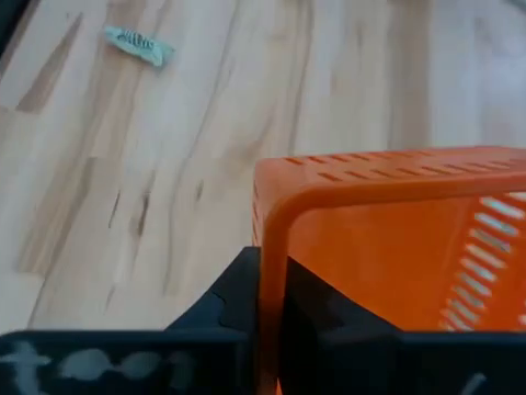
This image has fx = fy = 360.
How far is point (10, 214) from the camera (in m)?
0.244
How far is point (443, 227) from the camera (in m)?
0.162
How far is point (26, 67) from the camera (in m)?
0.284
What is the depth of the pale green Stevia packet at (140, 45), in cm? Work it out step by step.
Actual size: about 5.6 cm
Edge pixels: (105, 28), (168, 59)
Size in pixels = sqrt((168 - 105)^2 + (59 - 28)^2) = 70 px
Distance from the camera = focal length * actual size / size in pixels = 360 * 5.6 / 70 = 28.8 cm
